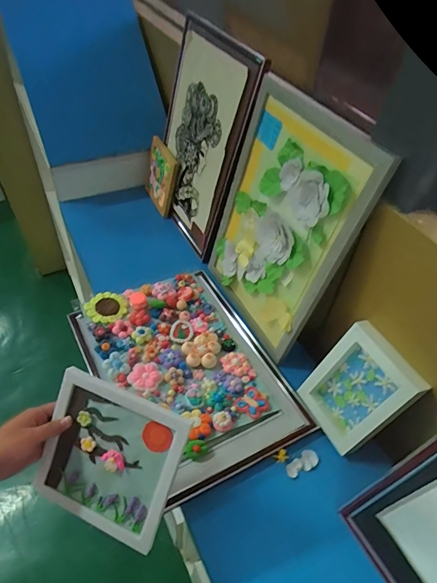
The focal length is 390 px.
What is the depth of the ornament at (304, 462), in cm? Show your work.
Edge pixels: (286, 472), (317, 455)
Real size: about 5.8 cm
Size in pixels = sqrt((317 - 286)^2 + (472 - 455)^2) = 35 px
Distance from the camera = focal length * real size / size in pixels = 390 * 5.8 / 35 = 64.6 cm
